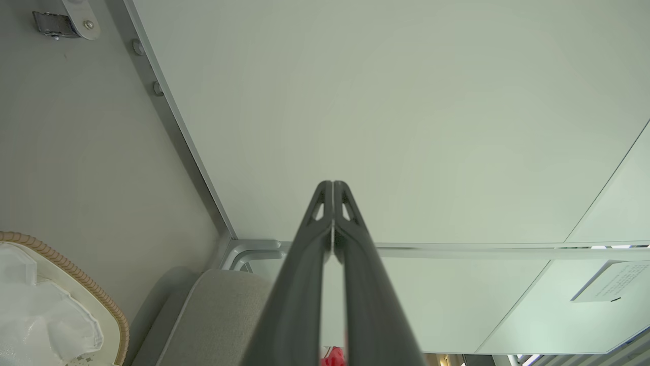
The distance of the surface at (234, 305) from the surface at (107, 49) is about 64.0 centimetres.
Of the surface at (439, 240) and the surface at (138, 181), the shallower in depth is the surface at (138, 181).
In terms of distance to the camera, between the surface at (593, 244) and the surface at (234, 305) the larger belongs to the surface at (593, 244).
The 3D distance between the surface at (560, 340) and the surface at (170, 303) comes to 162.9 centimetres.
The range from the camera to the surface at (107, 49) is 50.0 centimetres.
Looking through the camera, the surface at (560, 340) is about 107.3 centimetres away.
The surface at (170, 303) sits 63.9 centimetres from the camera.
